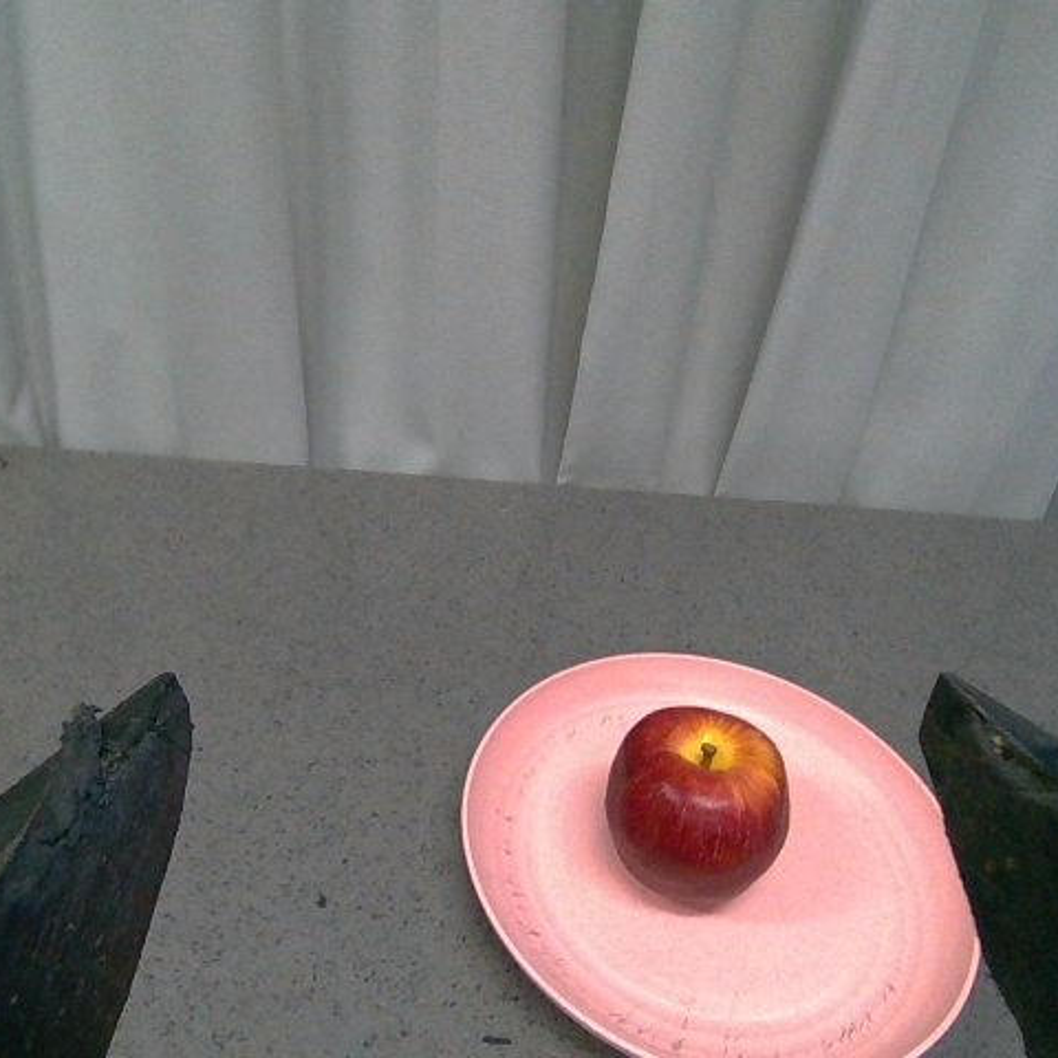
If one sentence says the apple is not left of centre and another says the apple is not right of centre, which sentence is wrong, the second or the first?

The second.

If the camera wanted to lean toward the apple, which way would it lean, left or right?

Right.

